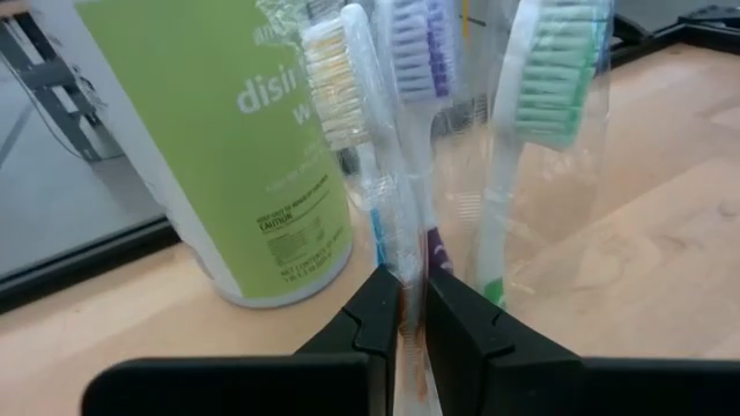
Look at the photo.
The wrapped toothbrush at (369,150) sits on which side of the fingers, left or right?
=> Easy: left.
